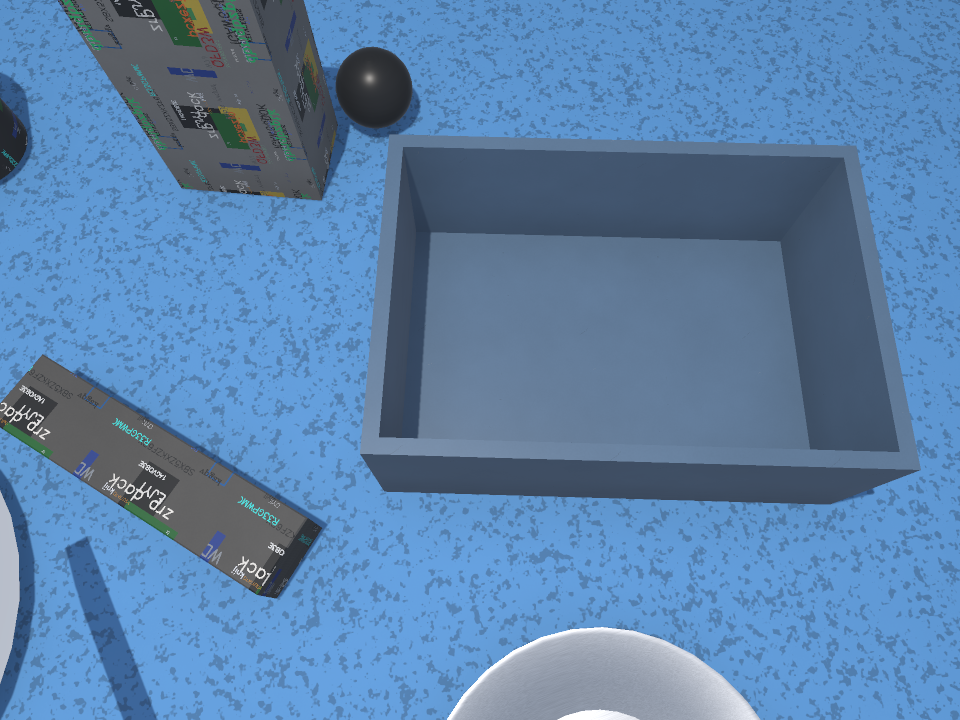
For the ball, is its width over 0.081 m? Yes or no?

no

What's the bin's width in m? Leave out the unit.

0.251

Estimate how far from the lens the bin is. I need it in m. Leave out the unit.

0.439

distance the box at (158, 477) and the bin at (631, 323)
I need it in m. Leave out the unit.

0.282

